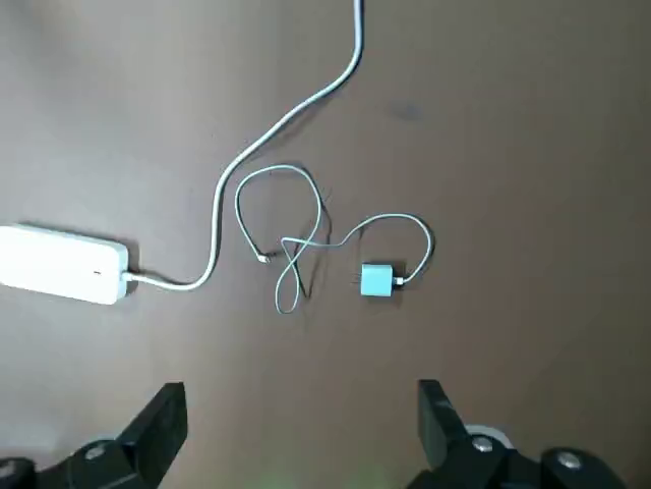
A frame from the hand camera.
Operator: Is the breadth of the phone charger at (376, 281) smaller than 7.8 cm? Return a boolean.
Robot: True
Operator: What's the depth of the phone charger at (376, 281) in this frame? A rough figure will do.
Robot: About 55 cm
